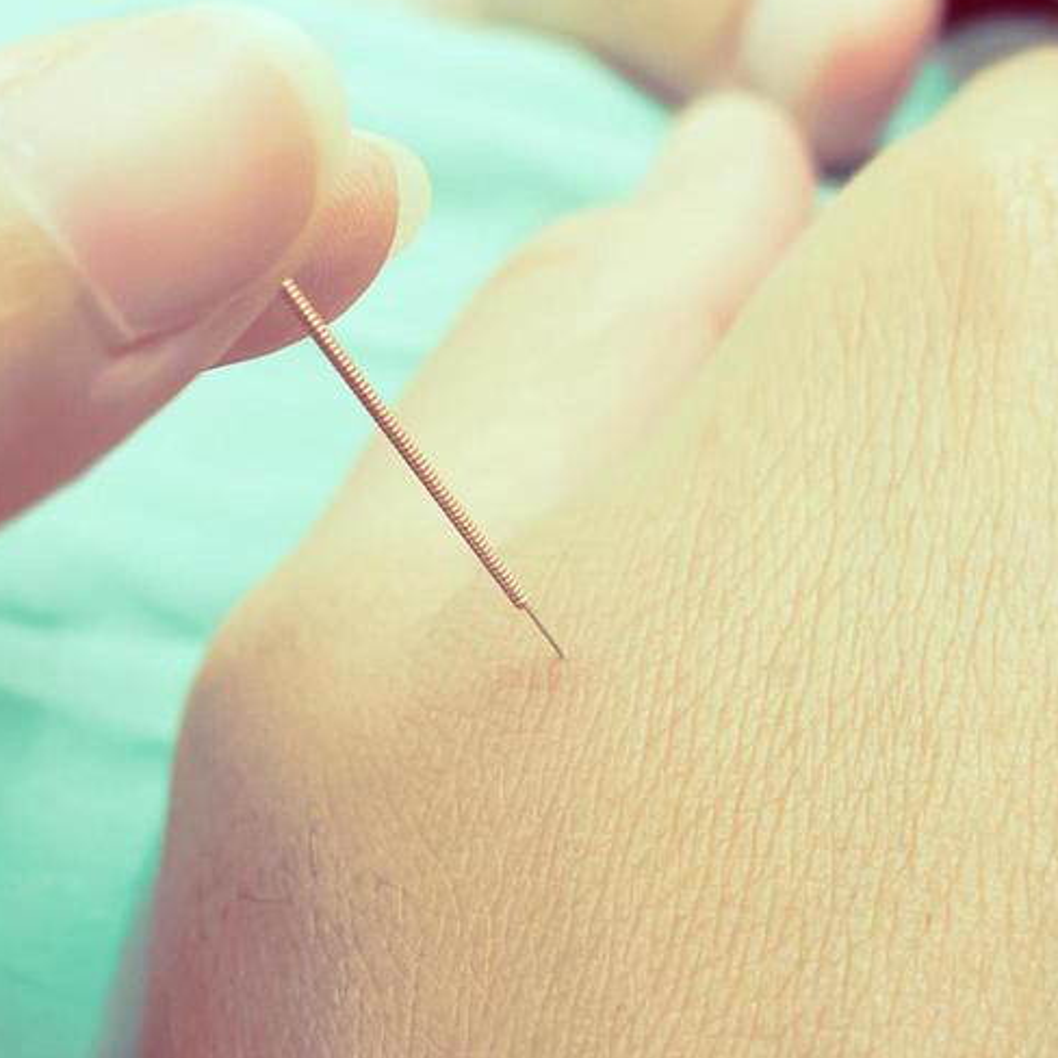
Roughly how far is the acupuncture needle at pixel column 410, row 456 from pixel column 835, row 714 in the actual scene? Use a full sentence.
The distance separating the acupuncture needle at pixel column 410, row 456 and pixel column 835, row 714 is roughly 2.4 cm.

Camera-to-acupuncture needle at pixel column 410, row 456 range? Use a full sentence.
In camera coordinates, the acupuncture needle at pixel column 410, row 456 has a depth of 9.8 cm.

Work out how far pixel column 55, row 566 is from the camera's viewpoint. Use a full sentence.
In this image, the depth of pixel column 55, row 566 is roughly 13.3 cm.

Which of these two is further from the camera: pixel column 85, row 74, pixel column 74, row 840? Use a full sentence.
Between pixel column 85, row 74 and pixel column 74, row 840, the more distant from the lens is pixel column 74, row 840.

Estimate the distance between the camera and pixel column 835, row 714. Use a full sentence.
The z-distance from the camera to pixel column 835, row 714 is 10.2 cm.

